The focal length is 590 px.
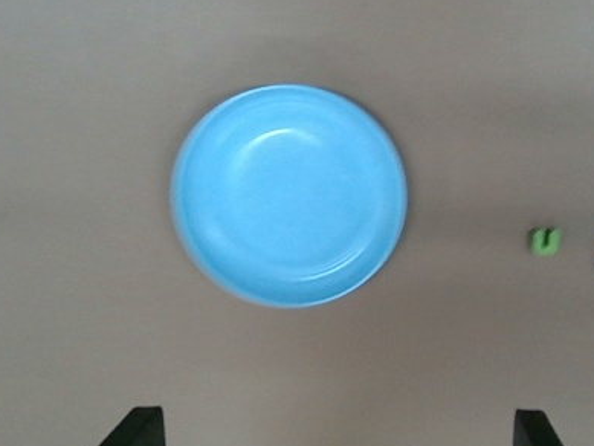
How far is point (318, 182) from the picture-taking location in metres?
0.537

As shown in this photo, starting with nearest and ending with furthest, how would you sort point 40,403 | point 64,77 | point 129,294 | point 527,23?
1. point 527,23
2. point 64,77
3. point 129,294
4. point 40,403

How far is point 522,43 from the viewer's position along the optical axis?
492 mm

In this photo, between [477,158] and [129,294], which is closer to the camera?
[477,158]

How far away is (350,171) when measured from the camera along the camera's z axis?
532 mm

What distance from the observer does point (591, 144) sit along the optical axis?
51.1cm

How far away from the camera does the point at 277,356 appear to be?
59.5 cm

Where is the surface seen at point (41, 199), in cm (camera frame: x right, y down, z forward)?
(-22.7, -2.1, 56.6)

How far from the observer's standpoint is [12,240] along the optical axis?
22.83 inches

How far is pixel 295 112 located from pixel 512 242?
23.6 cm

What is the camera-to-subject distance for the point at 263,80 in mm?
520

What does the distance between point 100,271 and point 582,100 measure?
0.471 m

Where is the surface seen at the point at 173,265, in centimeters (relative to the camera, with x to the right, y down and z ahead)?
(-11.4, 3.9, 57.5)

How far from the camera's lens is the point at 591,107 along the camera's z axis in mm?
502

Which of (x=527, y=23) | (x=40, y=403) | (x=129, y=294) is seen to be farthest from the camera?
(x=40, y=403)

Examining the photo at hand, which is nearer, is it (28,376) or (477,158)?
(477,158)

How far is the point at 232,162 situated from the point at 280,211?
0.061m

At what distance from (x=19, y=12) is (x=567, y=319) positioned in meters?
0.568

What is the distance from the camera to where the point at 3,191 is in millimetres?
567

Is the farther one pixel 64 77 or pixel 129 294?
pixel 129 294

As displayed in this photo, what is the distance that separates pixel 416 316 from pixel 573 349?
16.7 cm

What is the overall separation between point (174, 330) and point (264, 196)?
16.4 cm

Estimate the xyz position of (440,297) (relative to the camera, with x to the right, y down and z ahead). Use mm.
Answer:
(140, 72, 564)
